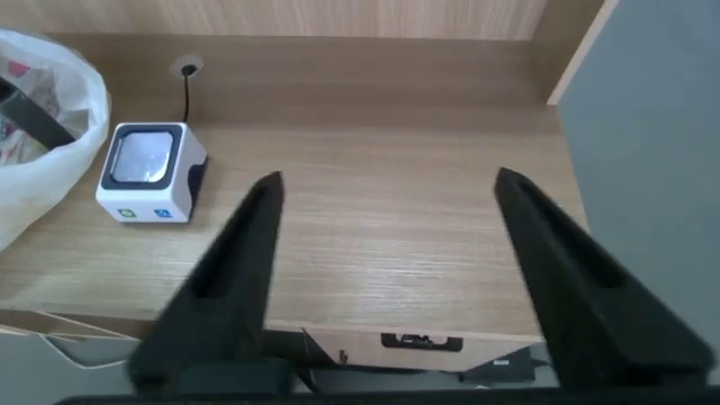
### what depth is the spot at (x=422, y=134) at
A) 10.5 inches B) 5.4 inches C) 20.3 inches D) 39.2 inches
C) 20.3 inches

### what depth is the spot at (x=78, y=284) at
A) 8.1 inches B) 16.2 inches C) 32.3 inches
B) 16.2 inches

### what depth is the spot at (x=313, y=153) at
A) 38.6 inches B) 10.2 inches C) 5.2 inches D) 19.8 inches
D) 19.8 inches

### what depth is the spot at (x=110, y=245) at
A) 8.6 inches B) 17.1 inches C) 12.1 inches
B) 17.1 inches

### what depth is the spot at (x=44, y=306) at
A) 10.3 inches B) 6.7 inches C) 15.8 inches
C) 15.8 inches

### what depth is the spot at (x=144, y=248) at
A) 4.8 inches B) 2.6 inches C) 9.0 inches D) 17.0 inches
D) 17.0 inches

